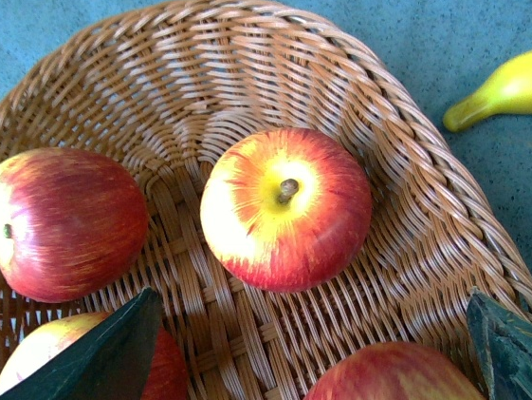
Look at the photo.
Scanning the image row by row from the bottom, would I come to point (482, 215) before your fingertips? no
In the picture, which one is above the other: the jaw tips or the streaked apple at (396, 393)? the jaw tips
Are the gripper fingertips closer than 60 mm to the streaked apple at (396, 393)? yes
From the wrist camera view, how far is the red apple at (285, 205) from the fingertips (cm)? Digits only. 5.0
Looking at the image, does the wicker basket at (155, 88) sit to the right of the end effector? no
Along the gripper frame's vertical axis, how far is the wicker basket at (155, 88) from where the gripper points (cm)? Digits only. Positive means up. 2.3
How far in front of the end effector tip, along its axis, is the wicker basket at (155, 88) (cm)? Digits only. 17.6
